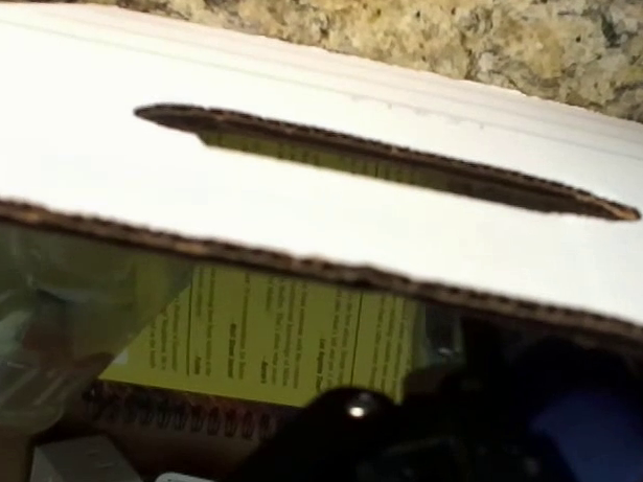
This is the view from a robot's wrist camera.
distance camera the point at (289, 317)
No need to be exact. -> Approximately 33 centimetres.
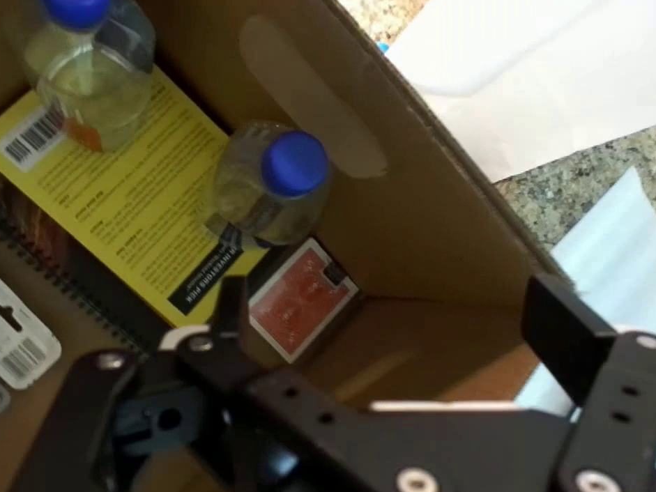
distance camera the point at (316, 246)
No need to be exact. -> Approximately 45 centimetres.
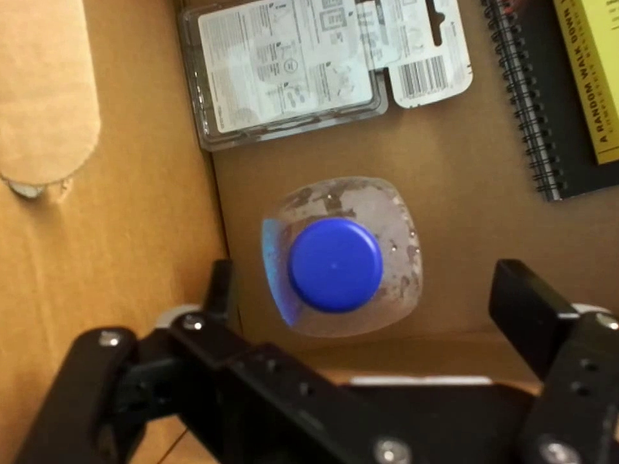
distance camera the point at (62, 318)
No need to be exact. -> Approximately 14 centimetres.
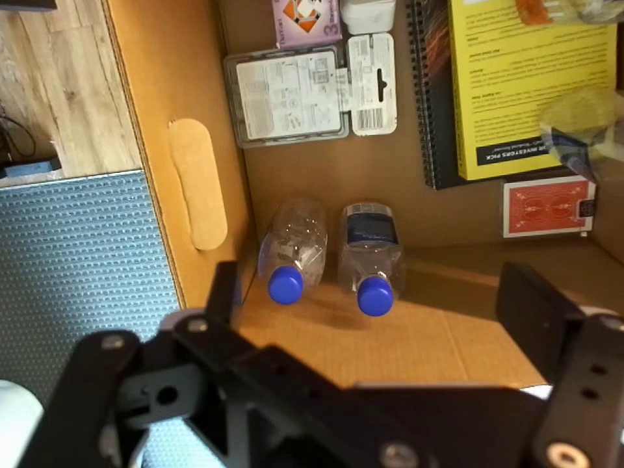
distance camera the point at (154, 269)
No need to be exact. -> Approximately 156 centimetres.
